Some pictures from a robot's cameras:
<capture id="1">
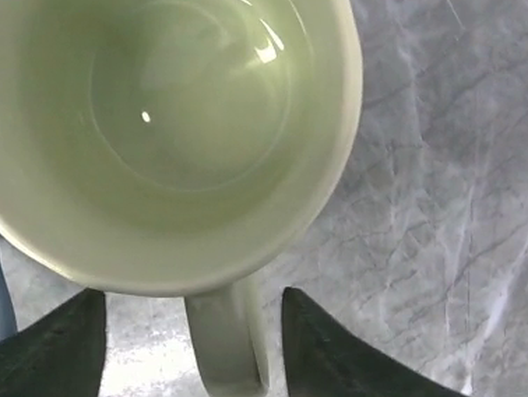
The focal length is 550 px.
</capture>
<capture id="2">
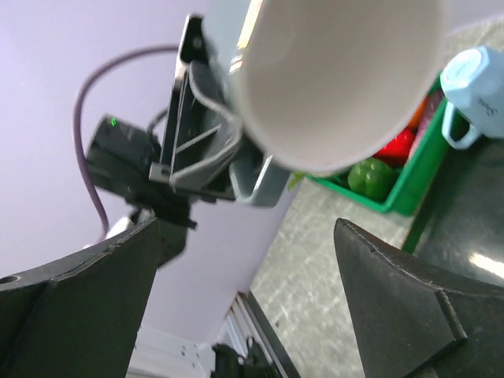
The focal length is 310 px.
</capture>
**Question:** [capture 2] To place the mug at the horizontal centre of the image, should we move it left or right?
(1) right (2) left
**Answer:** (2) left

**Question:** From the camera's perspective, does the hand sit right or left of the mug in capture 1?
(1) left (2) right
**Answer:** (2) right

